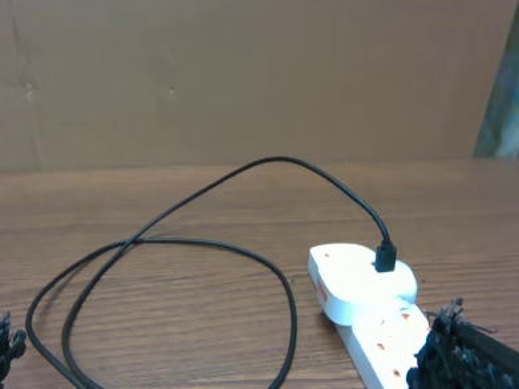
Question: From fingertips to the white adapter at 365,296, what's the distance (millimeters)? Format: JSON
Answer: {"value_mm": 241}

